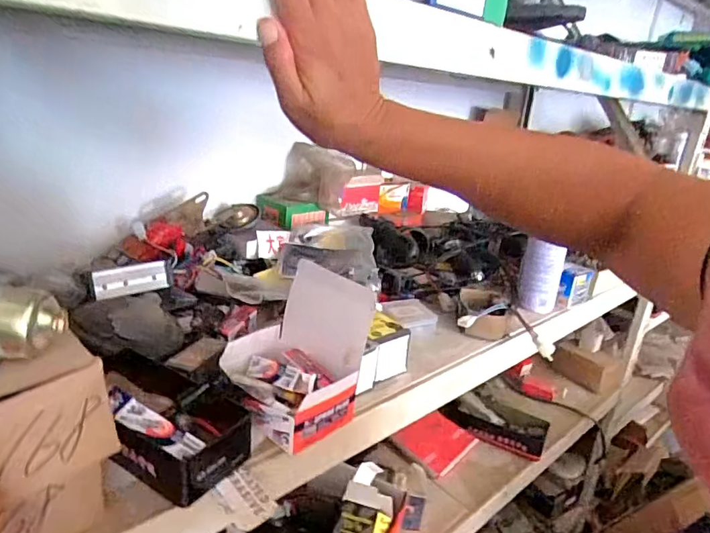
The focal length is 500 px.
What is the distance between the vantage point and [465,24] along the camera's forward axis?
0.48 metres

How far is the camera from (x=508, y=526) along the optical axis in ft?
4.53

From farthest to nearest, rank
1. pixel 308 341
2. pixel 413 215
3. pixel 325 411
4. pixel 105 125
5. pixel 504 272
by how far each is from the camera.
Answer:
pixel 413 215 → pixel 504 272 → pixel 105 125 → pixel 308 341 → pixel 325 411

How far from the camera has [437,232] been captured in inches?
44.18

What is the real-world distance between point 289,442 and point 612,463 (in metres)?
1.47

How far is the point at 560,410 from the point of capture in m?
1.26

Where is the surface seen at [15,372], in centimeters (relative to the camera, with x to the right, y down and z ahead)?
(-22.7, 7.1, 33.4)

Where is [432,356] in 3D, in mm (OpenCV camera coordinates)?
(108, 126, 699)

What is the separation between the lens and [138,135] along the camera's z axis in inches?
34.65

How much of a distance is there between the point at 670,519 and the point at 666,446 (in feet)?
2.06

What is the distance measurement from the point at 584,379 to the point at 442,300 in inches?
28.96

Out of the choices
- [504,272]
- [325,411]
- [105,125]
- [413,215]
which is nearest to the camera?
[325,411]

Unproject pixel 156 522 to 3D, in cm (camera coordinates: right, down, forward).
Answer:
(-16.2, 20.9, 41.0)

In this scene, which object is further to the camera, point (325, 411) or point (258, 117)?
point (258, 117)

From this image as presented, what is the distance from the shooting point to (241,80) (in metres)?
0.75

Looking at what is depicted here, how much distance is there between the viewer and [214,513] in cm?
43.2

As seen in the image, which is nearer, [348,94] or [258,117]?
[348,94]

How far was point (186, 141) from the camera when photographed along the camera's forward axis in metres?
0.90

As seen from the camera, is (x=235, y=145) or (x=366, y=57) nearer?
(x=366, y=57)

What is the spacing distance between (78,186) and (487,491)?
0.99 m

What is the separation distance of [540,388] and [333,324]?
3.044 feet

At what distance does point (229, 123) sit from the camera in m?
0.86

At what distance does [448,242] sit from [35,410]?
0.79m
